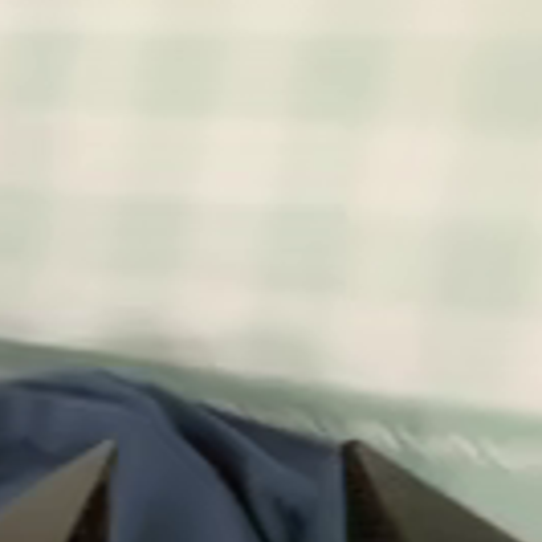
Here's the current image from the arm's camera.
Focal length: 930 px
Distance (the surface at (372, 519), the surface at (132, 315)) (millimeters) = 292
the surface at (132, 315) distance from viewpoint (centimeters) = 45
